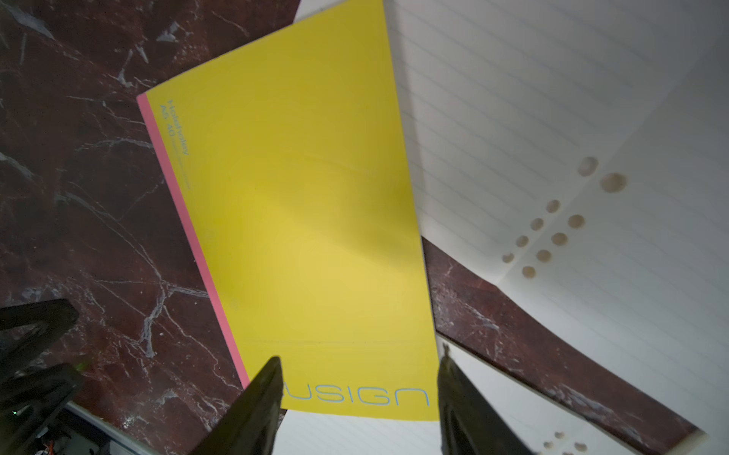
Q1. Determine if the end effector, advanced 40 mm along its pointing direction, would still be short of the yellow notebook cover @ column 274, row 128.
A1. yes

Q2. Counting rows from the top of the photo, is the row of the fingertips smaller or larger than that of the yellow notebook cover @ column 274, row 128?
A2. larger

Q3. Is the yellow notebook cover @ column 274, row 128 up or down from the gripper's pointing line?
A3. up

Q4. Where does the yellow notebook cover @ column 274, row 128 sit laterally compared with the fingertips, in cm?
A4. 4.6 left

